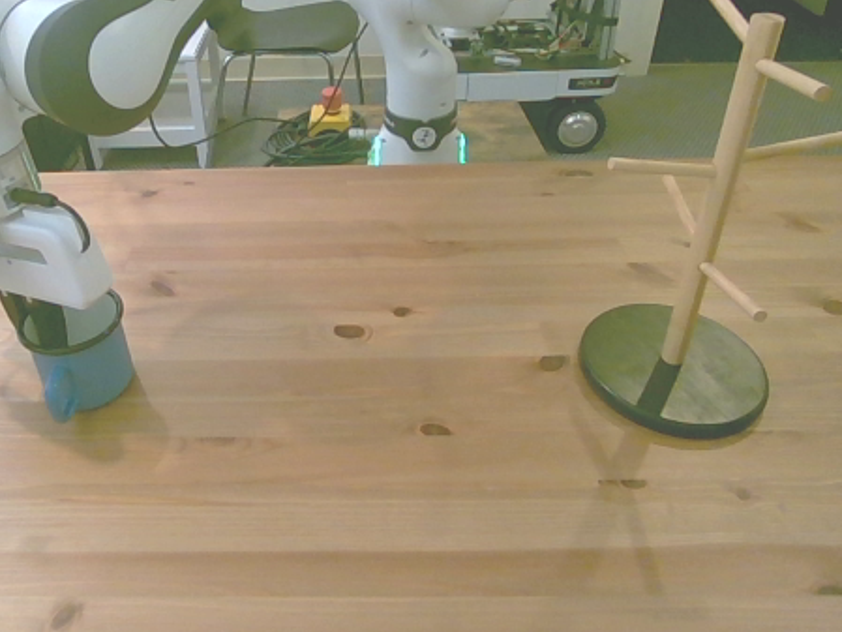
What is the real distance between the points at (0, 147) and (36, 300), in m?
0.142
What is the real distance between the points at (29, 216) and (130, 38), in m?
0.163
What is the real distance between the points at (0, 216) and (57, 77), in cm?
13.8
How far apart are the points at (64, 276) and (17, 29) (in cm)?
18.9
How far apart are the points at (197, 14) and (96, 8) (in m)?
0.088
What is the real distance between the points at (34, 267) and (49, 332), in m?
0.090
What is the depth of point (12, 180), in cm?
56.4
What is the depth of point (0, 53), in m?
0.552
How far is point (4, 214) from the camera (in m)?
0.572
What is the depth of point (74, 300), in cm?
57.6
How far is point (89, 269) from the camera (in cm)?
57.3
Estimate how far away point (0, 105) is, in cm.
55.2
